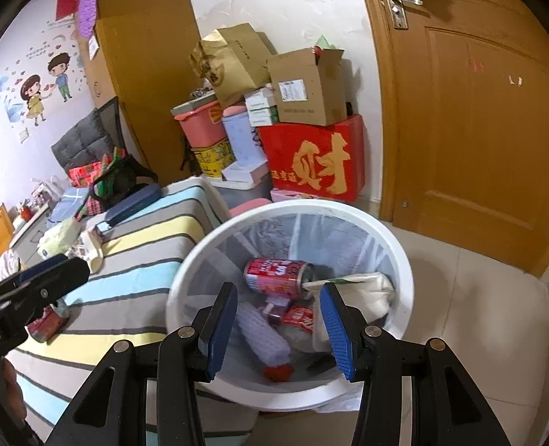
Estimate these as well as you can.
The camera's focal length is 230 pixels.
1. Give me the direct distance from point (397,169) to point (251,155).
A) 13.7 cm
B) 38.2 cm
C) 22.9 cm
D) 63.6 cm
D
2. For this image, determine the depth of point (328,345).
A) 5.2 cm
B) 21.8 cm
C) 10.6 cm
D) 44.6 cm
B
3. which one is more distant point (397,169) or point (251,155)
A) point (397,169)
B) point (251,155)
B
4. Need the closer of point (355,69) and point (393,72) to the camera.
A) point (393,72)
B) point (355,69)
A
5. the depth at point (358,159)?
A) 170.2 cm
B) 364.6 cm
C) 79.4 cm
C
